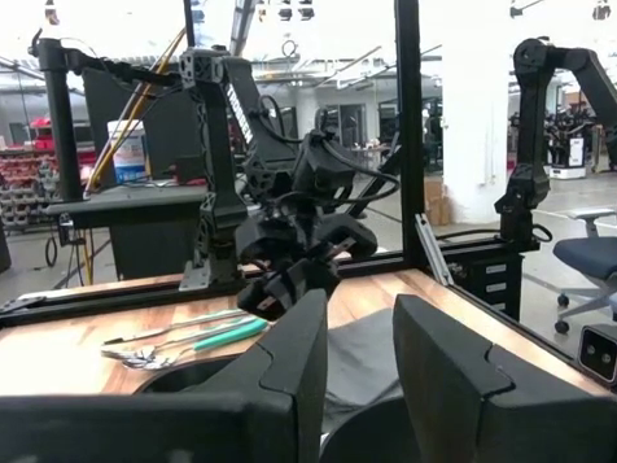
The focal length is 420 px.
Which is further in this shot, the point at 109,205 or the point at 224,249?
the point at 109,205

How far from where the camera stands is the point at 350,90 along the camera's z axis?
15.277ft

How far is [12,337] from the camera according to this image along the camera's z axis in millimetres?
639

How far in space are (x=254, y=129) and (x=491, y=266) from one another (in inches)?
21.92

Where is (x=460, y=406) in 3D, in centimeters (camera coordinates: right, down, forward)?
(2.4, 2.7, 6.5)

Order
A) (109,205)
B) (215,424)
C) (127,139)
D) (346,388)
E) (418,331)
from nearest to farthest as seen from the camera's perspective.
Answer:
(215,424), (418,331), (346,388), (109,205), (127,139)

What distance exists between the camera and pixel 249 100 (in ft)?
1.895

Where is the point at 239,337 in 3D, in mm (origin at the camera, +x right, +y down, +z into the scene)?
(-95, 146, 578)

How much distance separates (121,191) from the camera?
1170 mm

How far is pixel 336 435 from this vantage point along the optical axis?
0.259m

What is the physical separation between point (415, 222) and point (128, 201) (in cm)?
66.3

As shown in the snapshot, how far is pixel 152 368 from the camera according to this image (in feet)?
1.698

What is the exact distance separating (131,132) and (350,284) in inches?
37.44

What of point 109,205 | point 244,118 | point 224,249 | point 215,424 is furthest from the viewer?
point 109,205

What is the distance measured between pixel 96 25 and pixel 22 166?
5.944ft

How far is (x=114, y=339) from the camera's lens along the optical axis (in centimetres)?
61.1

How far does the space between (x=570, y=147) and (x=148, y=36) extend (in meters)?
4.638

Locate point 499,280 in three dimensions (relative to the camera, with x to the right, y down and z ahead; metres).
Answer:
(0.389, 0.100, 0.836)

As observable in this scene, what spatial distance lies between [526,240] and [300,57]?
163.92 inches

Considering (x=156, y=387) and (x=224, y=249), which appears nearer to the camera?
(x=156, y=387)

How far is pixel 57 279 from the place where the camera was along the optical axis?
341.6 cm

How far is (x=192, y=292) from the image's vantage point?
2.423 feet

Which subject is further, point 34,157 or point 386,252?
point 34,157
